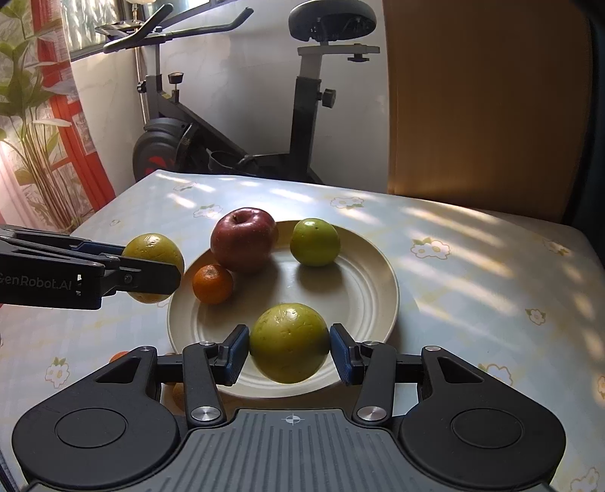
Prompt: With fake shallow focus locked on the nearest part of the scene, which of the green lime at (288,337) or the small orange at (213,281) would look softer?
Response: the small orange

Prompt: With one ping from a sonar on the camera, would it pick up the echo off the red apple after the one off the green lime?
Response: yes

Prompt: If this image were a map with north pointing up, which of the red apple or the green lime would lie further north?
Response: the red apple

